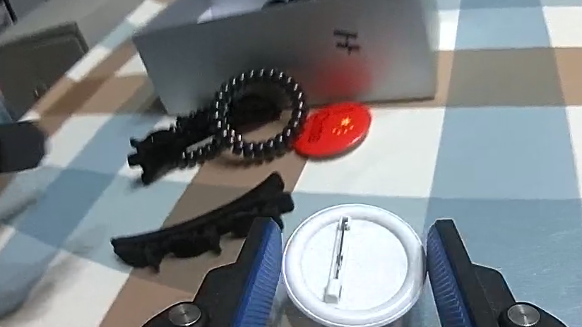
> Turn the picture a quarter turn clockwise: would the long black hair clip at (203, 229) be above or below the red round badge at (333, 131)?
Above
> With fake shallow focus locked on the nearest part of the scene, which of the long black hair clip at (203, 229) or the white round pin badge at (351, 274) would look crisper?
The white round pin badge
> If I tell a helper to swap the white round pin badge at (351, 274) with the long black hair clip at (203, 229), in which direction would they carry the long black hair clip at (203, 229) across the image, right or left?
Right
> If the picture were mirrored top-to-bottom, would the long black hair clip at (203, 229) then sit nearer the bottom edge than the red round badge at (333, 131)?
No
